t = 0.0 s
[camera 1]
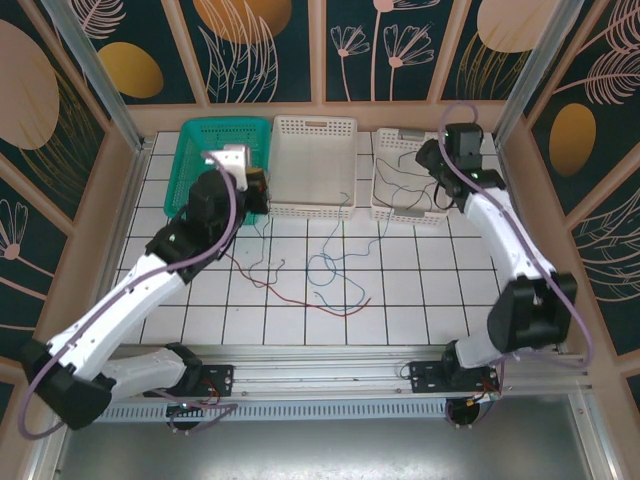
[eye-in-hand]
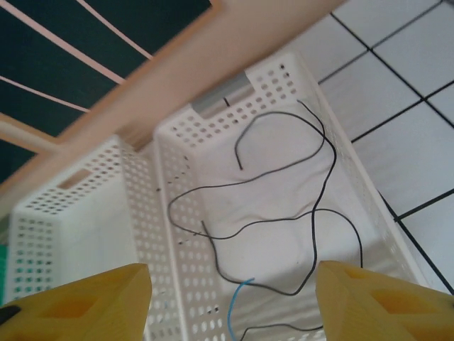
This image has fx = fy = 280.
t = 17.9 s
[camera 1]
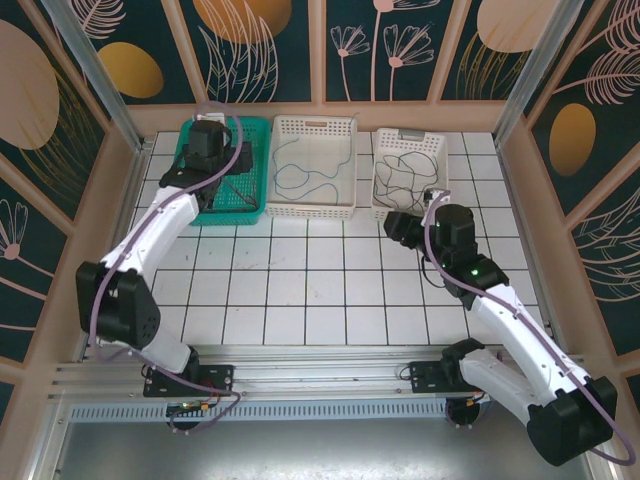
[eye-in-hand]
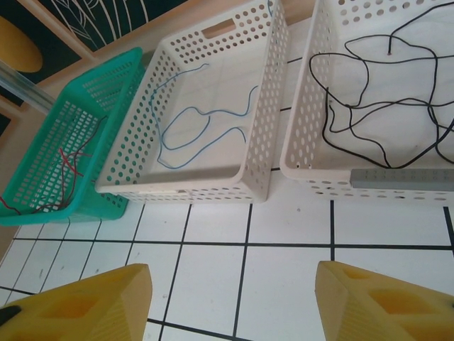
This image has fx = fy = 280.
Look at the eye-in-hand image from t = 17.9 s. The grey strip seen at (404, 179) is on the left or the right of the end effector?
Right

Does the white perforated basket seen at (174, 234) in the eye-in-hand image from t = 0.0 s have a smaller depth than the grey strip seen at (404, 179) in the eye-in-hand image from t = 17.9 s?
No

